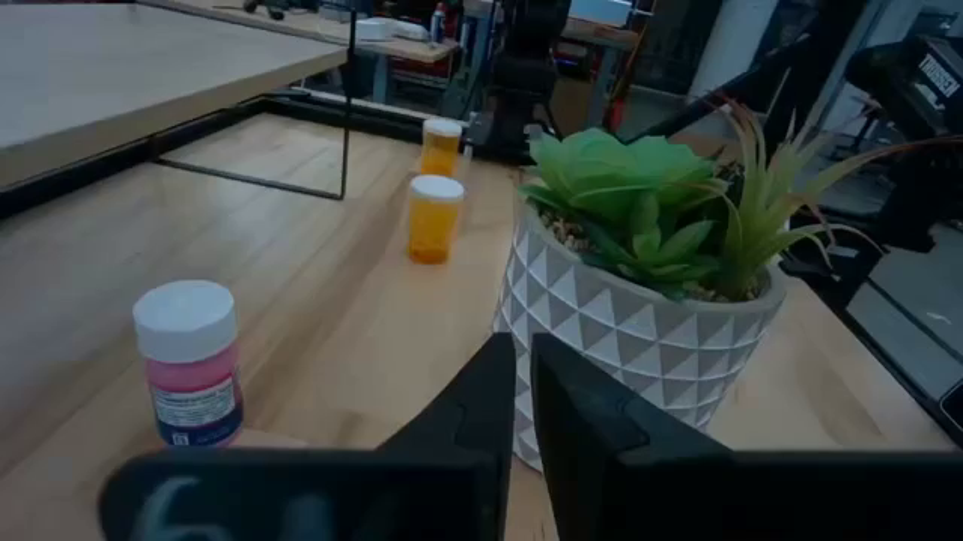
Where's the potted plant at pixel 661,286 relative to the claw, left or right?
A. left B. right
B.
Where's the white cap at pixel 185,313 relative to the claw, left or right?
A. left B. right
A.
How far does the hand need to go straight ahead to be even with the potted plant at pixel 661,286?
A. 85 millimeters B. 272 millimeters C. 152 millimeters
A.
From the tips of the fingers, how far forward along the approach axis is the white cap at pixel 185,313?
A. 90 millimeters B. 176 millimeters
A.
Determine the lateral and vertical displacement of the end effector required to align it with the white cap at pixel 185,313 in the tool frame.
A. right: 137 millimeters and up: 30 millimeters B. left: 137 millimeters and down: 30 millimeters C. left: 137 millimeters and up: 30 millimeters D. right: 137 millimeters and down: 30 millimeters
B.
